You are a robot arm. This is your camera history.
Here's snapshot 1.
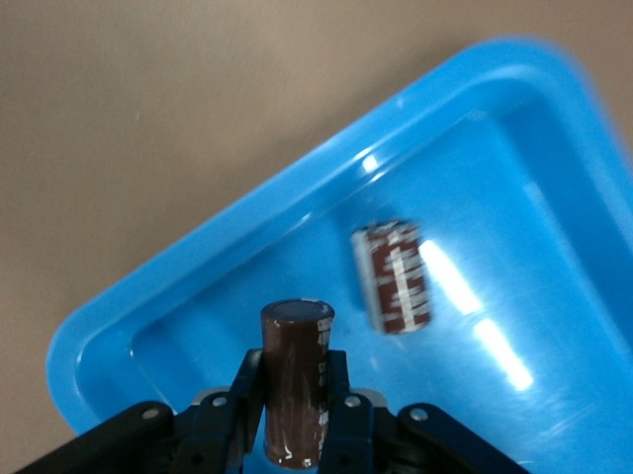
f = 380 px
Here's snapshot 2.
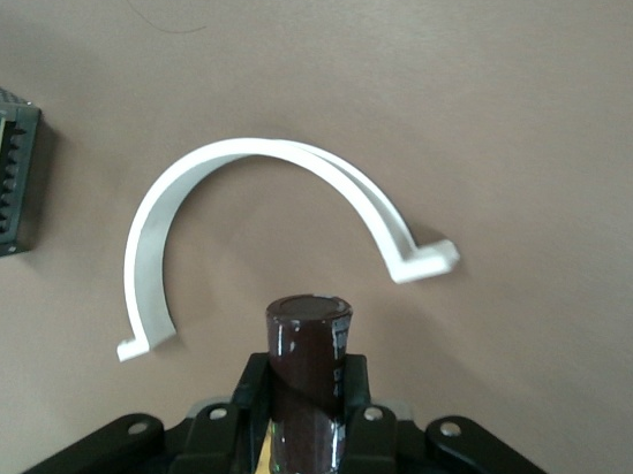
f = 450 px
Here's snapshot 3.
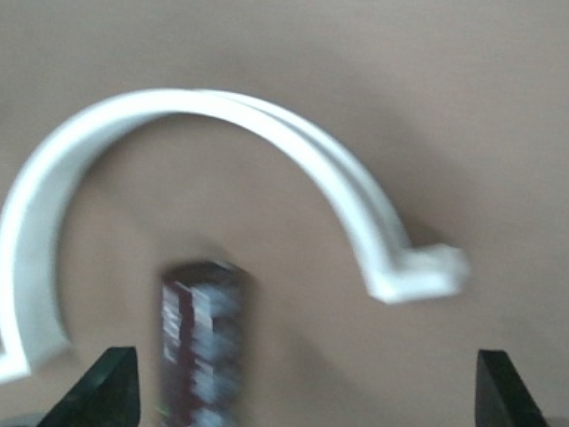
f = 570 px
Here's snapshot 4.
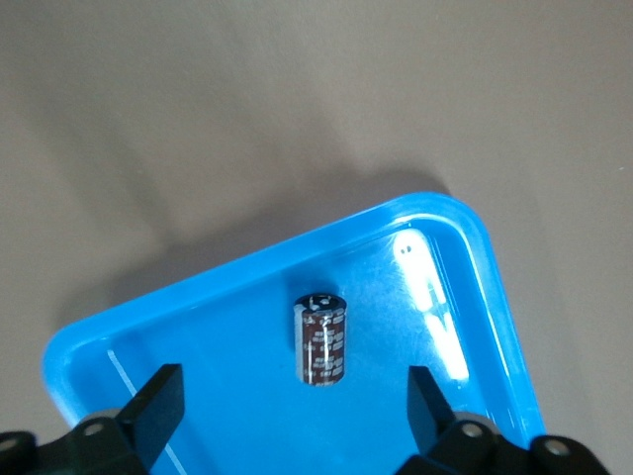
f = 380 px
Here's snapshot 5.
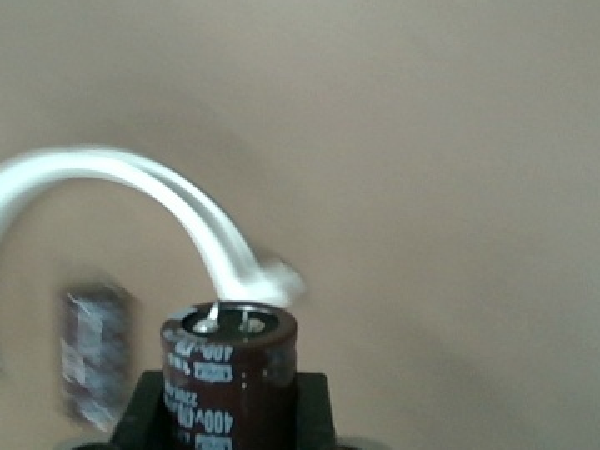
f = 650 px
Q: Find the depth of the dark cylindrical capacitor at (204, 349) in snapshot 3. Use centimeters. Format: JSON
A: {"estimate_cm": 21.7}
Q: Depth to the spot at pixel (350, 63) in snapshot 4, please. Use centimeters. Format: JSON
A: {"estimate_cm": 20.2}
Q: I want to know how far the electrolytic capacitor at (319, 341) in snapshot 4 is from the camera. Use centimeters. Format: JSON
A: {"estimate_cm": 20.9}
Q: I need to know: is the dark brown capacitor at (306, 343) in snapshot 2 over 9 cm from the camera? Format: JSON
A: {"estimate": true}
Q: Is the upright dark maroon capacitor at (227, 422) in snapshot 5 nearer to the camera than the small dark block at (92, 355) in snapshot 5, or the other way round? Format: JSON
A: {"estimate": "upright dark maroon capacitor"}
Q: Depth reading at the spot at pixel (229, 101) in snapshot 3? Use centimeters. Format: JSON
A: {"estimate_cm": 19.2}
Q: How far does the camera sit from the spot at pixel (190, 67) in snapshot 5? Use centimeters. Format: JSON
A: {"estimate_cm": 29.2}
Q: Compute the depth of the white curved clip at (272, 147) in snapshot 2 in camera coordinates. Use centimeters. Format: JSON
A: {"estimate_cm": 20.7}
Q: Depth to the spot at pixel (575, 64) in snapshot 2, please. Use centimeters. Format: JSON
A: {"estimate_cm": 17.6}
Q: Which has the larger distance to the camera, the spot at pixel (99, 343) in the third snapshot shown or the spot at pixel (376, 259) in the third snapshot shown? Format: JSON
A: {"estimate": "spot at pixel (99, 343) in the third snapshot shown"}
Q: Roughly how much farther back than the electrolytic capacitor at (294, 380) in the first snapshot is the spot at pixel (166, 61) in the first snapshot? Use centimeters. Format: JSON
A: {"estimate_cm": 4.0}
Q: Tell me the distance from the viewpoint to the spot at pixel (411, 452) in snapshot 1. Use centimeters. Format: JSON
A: {"estimate_cm": 10.5}
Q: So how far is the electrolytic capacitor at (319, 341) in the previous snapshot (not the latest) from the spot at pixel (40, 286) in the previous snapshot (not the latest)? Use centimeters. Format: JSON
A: {"estimate_cm": 17.8}
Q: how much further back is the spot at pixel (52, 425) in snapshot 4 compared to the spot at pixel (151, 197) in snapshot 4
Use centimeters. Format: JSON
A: {"estimate_cm": 4.1}
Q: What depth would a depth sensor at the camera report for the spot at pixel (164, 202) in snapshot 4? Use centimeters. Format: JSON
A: {"estimate_cm": 22.2}
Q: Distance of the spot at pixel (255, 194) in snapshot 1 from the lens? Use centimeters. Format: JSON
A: {"estimate_cm": 15.4}
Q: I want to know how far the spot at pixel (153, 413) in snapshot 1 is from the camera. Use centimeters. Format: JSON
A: {"estimate_cm": 10.9}
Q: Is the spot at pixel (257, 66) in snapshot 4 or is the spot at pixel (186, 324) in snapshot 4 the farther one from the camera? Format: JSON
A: {"estimate": "spot at pixel (186, 324) in snapshot 4"}
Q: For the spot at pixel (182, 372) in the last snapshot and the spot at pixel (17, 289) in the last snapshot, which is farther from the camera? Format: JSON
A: {"estimate": "spot at pixel (17, 289) in the last snapshot"}
